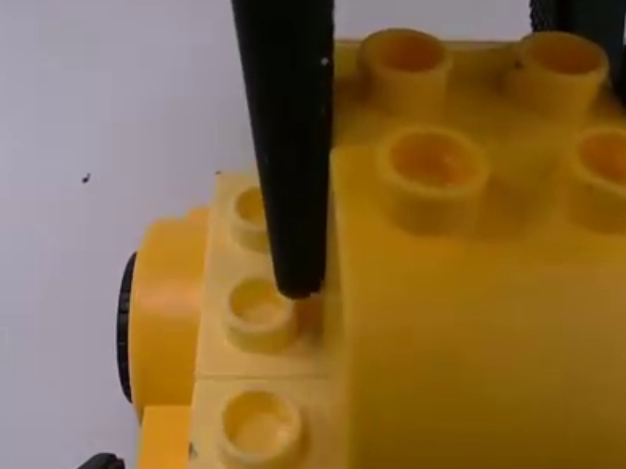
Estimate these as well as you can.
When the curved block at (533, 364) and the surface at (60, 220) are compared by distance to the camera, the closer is the curved block at (533, 364).
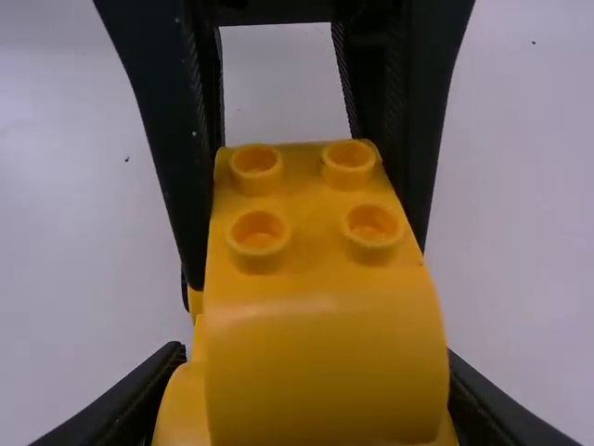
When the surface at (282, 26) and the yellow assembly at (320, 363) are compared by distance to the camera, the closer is the yellow assembly at (320, 363).
